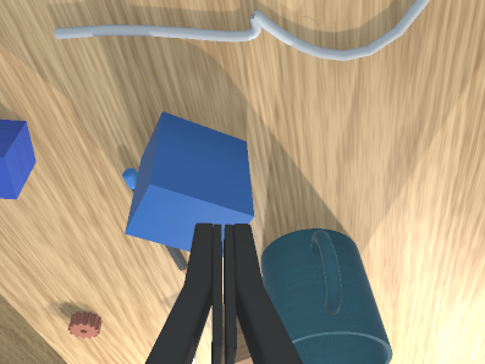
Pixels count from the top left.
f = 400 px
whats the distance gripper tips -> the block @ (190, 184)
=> Roughly 0.113 metres
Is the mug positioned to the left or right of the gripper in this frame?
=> Right
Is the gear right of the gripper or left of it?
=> Left
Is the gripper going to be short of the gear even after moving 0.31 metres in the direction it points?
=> Nope
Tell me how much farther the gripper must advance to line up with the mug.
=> Roughly 0.077 metres
